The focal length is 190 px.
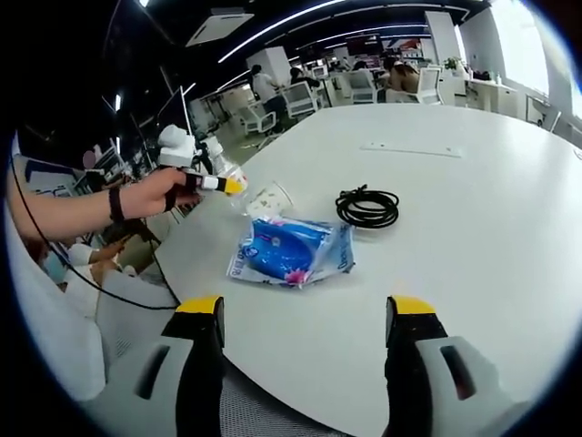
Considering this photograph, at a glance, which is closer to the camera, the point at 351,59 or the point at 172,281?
the point at 172,281

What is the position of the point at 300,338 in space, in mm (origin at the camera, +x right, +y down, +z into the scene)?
(1, 154, 202)

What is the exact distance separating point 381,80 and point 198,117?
14.747 feet

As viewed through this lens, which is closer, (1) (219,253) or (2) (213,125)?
(1) (219,253)

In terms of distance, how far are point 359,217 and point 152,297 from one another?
42.9cm

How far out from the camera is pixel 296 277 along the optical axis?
9.97 inches

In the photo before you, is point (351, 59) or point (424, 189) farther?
point (351, 59)

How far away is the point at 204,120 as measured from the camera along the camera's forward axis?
430.3 cm

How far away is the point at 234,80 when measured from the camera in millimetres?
4021

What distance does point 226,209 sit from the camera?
1.632ft

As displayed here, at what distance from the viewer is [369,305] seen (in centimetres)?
20.6

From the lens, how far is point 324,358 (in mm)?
173

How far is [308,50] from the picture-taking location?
2.712 m

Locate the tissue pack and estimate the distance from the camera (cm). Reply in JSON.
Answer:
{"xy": [293, 250], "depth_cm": 28.3}

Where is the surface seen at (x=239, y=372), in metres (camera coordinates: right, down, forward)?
(-0.079, 0.210, 0.178)

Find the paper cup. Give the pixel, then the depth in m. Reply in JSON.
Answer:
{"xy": [270, 200], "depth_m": 0.361}

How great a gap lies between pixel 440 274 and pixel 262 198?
32.8 cm

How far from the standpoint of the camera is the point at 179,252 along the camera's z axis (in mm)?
423

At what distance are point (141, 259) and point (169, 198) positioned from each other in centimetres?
128.1
